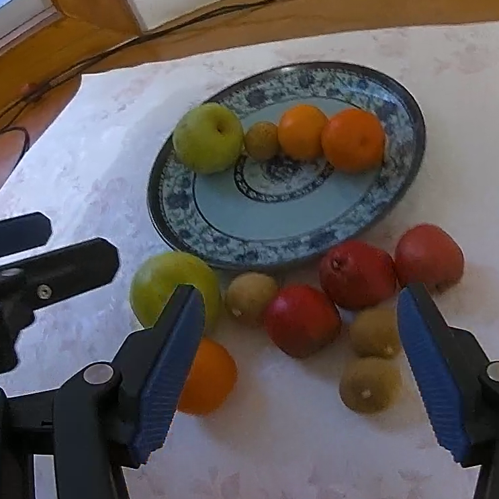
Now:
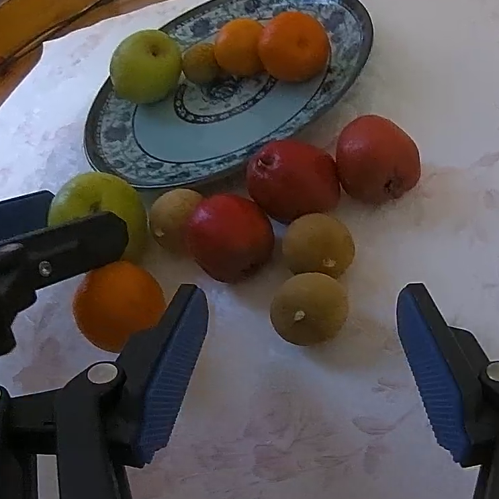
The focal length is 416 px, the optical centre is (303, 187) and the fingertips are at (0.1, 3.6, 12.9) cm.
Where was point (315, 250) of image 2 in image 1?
[378, 340]
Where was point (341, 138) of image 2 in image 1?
[400, 242]
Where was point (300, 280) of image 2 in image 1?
[364, 363]
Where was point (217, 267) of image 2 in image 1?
[294, 349]
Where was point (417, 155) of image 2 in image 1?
[462, 260]
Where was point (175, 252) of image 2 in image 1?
[250, 330]
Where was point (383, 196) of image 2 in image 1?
[432, 293]
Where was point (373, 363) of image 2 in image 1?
[417, 426]
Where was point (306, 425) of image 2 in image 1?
[360, 474]
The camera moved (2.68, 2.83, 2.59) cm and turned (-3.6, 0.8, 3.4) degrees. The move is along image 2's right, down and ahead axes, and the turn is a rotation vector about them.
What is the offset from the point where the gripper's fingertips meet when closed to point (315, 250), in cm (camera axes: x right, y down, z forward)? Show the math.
Same point in image 1: (378, 340)
Lens distortion: too large to triangulate
Depth by eye ≈ 13.1 cm
Right of the camera = (x - centre x) * depth / focal length = (315 - 303) * 13.1 / 416 = 0.4 cm
Down from the camera = (y - centre y) * depth / focal length = (250 - 187) * 13.1 / 416 = 2.0 cm
From the fingertips = (right, down, depth) - fingertips = (0.4, 2.0, 13.1) - (0.1, 3.6, 12.9) = (0.3, -1.6, 0.2) cm
Between the fingers? maybe
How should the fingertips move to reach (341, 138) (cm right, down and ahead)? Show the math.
Same point in image 1: (400, 242)
Lens distortion: small
With the camera's turn undone = (400, 242) rotated by (3.6, -0.8, -3.4) degrees = (396, 210)
Parallax in y = 210 - 138 = 72 px
Pixels from centre = 210 - 187 = 23 px
Depth = (focal length * move down - pixels from centre * move ahead) / parallax = (416 * 2.83 - 23 * 2.59) / 72 = (1177.28 - 59.57) / 72 = 1117.71 / 72 = 15.5 cm
Right of the camera = (x - centre x) * depth / focal length = (341 - 303) * 15.5 / 416 = 1.4 cm
Down from the camera = (y - centre y) * depth / focal length = (138 - 187) * 15.5 / 416 = -1.8 cm
From the fingertips = (right, down, depth) - fingertips = (1.4, -1.8, 15.5) - (0.1, 3.6, 12.9) = (1.3, -5.4, 2.6) cm
Between the fingers? no
